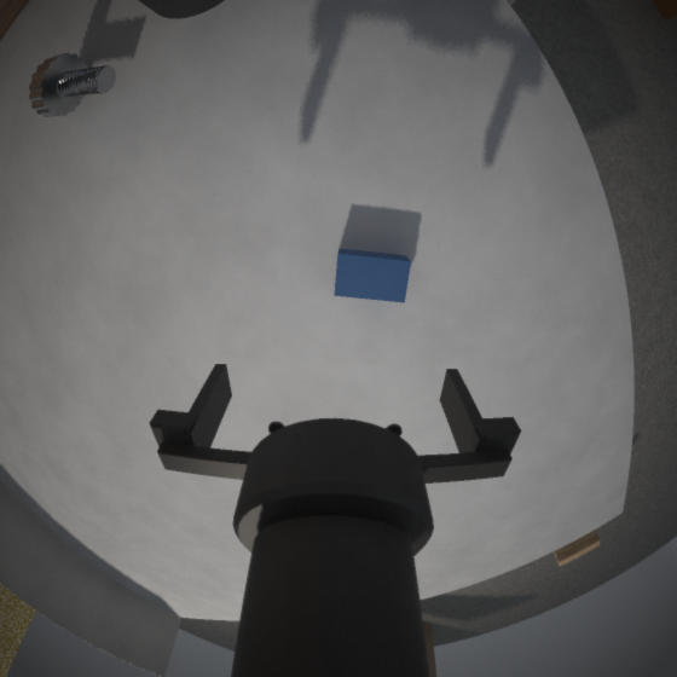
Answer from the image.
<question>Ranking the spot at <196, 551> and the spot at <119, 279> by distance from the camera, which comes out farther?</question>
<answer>spot at <196, 551></answer>
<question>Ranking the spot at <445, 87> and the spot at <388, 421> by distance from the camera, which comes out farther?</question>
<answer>spot at <388, 421></answer>
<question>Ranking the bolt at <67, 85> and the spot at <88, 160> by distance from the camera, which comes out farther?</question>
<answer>spot at <88, 160></answer>
